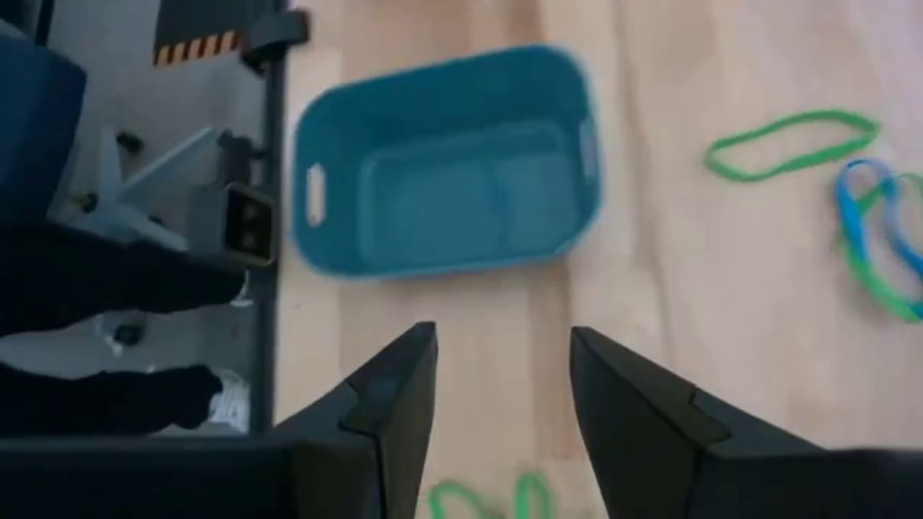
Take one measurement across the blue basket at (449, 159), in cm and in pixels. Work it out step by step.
Real size ≈ 11.1 cm
Edge pixels: (425, 67), (461, 270)
Size in the image = √((461 − 425)² + (270 − 67)²) = 206 px
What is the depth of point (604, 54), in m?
0.278
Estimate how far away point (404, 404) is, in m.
0.070
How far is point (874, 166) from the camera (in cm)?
22.9
